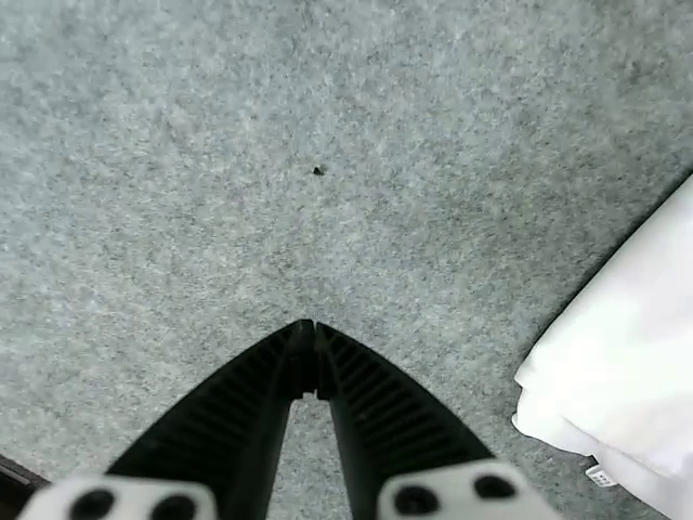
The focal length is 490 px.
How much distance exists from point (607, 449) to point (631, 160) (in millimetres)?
132

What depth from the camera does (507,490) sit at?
0.250ft

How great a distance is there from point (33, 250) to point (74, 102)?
6.3 cm

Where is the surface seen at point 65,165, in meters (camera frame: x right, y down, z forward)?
(-0.097, -0.033, 0.180)

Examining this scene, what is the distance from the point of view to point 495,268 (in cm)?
20.0

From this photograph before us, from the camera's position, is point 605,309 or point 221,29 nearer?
point 221,29

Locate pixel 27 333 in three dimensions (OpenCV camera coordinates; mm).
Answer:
(-131, 33, 211)

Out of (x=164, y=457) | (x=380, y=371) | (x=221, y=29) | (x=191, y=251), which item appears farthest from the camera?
(x=191, y=251)

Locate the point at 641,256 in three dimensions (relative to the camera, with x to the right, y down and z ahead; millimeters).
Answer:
(121, 0, 195)

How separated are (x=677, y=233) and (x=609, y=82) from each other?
2.59 inches

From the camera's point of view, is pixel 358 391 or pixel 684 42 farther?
pixel 684 42

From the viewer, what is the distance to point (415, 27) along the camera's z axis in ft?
0.531

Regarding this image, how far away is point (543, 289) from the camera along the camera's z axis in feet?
0.673

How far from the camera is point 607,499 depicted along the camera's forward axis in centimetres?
26.3

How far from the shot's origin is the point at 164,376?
22.2 cm

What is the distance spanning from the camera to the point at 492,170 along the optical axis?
18.3 centimetres

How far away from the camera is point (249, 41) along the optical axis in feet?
0.533

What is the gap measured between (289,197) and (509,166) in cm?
8.3

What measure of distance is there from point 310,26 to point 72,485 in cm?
14.3

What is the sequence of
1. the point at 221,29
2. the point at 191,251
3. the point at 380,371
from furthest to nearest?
the point at 191,251 > the point at 221,29 > the point at 380,371

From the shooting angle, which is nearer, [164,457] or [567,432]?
[164,457]

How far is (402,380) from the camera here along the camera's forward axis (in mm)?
105

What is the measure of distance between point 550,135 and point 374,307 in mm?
94
